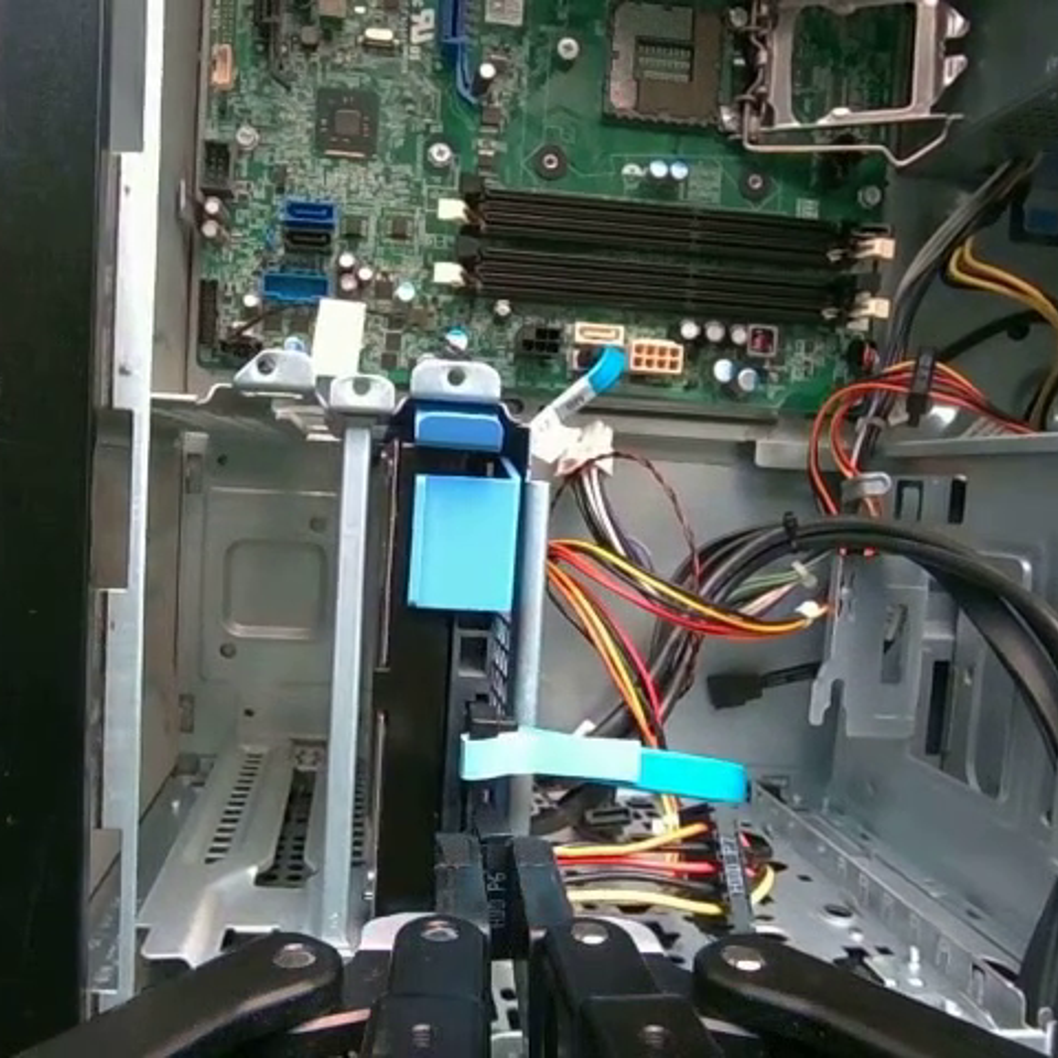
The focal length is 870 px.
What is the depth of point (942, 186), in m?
0.326
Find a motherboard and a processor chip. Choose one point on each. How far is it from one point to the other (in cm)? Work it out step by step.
Motherboard: at (523, 177), depth ~ 30.2 cm
Processor chip: at (666, 49), depth ~ 30.3 cm
Gap across the image ~ 6.8 cm
Depth gap = 30.3 - 30.2 = 0.1 cm
Distance = sqrt(gap across the image**2 + depth gap**2) = sqrt(6.8**2 + 0.1**2) = 6.8 cm
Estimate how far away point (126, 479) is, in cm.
15.5
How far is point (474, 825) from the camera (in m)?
0.180
